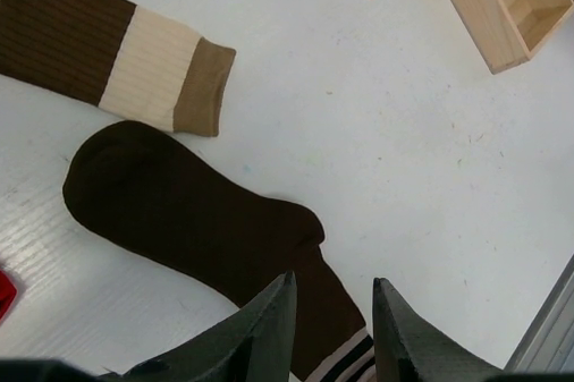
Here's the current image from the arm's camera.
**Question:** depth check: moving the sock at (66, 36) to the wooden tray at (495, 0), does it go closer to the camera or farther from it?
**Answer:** farther

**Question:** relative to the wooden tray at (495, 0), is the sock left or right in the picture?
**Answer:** left

